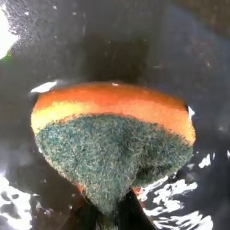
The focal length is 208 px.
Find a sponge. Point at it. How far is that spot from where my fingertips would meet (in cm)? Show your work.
Where the fingertips would meet: pixel (107, 189), depth ≈ 9.5 cm
Sponge: pixel (115, 137), depth ≈ 7.3 cm
Ahead = object depth − fingertip depth = 7.3 − 9.5 = -2.2 cm
Right of the fingertips ≈ 0.3 cm
Down from the fingertips ≈ -2.6 cm
Straight-line distance = √(ahead² + right² + down²) = √((-2.2)² + 0.3² + (-2.6)²) = 3.4 cm
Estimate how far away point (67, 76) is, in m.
0.082
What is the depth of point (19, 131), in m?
0.086
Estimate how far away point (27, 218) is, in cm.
9.5
